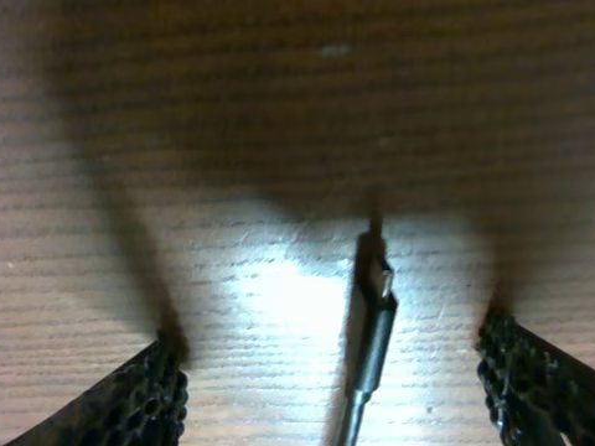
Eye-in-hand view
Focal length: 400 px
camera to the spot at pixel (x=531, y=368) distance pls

7.8cm.

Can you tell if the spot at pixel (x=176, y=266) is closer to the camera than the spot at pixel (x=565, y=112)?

No.

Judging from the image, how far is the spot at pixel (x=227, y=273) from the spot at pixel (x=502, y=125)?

6.1cm.

